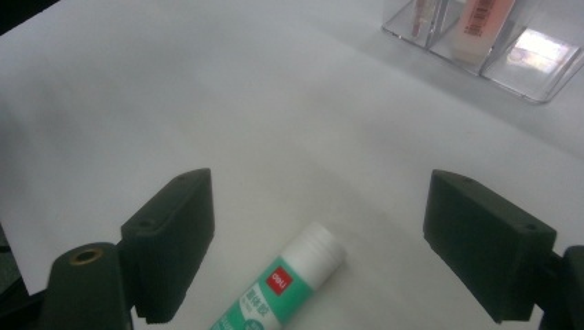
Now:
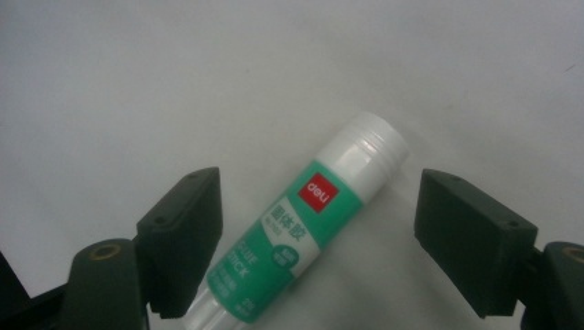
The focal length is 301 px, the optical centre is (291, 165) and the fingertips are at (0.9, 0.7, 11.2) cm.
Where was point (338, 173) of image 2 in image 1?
[294, 267]
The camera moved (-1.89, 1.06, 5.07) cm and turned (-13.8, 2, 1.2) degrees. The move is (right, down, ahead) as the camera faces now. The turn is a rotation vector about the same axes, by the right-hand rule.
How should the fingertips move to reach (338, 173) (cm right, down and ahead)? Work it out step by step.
Same point in image 1: (294, 267)
Lens distortion: small
Without the rotation = (294, 267) rotated by (13.8, -2, -1.2) degrees = (285, 191)
Parallax in x = 285 - 338 = -53 px
Pixels from centre = 285 - 291 = -6 px
Depth = (focal length · move right - pixels from centre · move ahead) / parallax = (301 · (-1.89) - (-6) · 5.07) / (-53) = (-568.89 - (-30.42)) / (-53) = -538.47 / (-53) = 10.2 cm
Right of the camera = (x - centre x) · depth / focal length = (338 - 291) · 10.2 / 301 = 1.6 cm
Down from the camera = (y - centre y) · depth / focal length = (173 - 165) · 10.2 / 301 = 0.3 cm
From the fingertips = (right, down, depth) - fingertips = (1.6, 0.3, 10.2) - (0.9, 0.7, 11.2) = (0.7, -0.4, -1.0) cm
Would the fingertips close on that exact spot? yes
